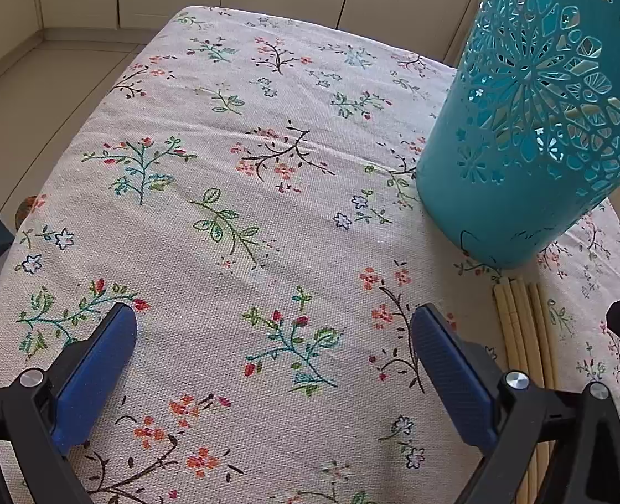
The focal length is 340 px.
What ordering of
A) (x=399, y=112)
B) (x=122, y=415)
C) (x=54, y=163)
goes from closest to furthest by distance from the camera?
(x=122, y=415)
(x=399, y=112)
(x=54, y=163)

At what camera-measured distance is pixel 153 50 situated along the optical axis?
0.20 m

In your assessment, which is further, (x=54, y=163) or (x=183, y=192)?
(x=54, y=163)

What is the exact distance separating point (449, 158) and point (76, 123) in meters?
0.88

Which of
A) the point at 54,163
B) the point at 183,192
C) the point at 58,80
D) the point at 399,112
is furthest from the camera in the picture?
the point at 58,80

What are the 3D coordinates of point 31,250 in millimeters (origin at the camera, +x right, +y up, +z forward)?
(-114, -3, 107)

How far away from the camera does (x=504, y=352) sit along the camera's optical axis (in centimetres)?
14.8

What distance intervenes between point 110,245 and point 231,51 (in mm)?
180

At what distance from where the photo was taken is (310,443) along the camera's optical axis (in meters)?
0.11

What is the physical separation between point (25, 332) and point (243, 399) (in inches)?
3.33

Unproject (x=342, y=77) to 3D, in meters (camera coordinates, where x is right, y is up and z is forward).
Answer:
(0.028, 0.133, 0.237)

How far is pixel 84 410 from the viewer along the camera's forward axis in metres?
0.07

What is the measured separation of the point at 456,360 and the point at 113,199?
146 mm

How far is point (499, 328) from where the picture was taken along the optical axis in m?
0.16

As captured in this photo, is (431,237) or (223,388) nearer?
(223,388)

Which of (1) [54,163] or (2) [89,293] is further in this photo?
(1) [54,163]

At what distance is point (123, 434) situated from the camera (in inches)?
3.49

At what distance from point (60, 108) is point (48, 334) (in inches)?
35.91

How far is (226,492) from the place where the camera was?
0.09m

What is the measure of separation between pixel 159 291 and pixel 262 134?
105 millimetres

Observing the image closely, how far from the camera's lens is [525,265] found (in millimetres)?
185

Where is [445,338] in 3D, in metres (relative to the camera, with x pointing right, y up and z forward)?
(0.042, -0.027, 0.097)

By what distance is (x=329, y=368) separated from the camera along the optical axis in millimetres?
124
